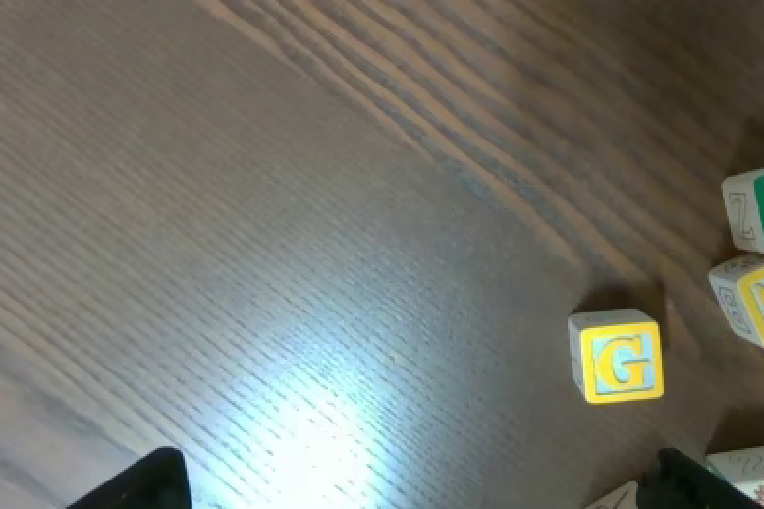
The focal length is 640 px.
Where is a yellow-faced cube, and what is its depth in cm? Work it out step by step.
Pixel: (615, 340)
Edges: (571, 360), (661, 352)
Span in pixels = sqrt((661 - 571)^2 + (360 - 352)^2) = 90 px
True span ≈ 3.4 cm
Distance from the camera = focal length * true span / span in pixels = 640 * 3.4 / 90 = 24.2 cm
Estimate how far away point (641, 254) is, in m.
0.27
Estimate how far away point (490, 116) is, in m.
0.27
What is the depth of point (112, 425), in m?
0.30
